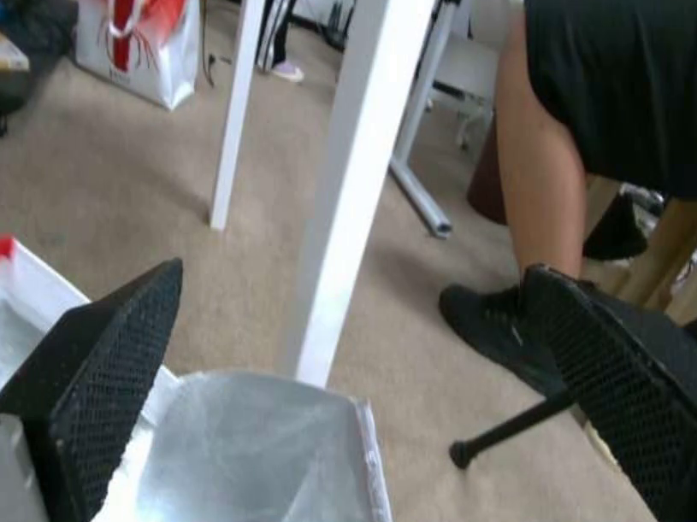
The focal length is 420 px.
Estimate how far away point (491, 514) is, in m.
0.586
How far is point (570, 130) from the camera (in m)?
0.661
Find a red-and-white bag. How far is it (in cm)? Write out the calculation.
Position in the image: (139, 8)
Endpoints: (78, 21), (198, 29)
Apparent size = √((198 − 78)² + (29 − 21)²) = 120 px
Real size ≈ 32.0 cm
Distance = focal length × real size / apparent size = 420 × 32.0 / 120 = 112.0 cm
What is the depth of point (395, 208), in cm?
120.8
